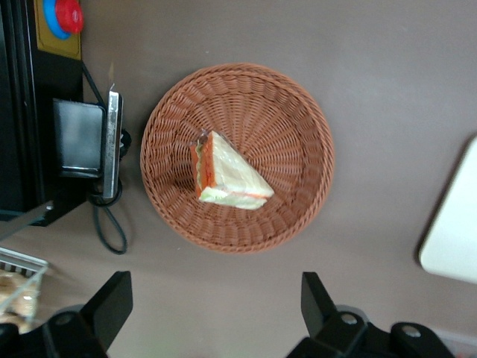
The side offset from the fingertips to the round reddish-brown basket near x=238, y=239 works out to 1.1 cm to the right.
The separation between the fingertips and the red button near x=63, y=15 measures 39.1 cm.
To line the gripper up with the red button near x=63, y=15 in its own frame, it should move 20.9 cm to the left and 22.7 cm up.
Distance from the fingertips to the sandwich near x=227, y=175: 23.6 cm.
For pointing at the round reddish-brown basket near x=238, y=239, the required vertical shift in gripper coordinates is down.
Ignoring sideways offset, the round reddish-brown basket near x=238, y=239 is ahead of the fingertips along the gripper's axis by 31.2 cm.
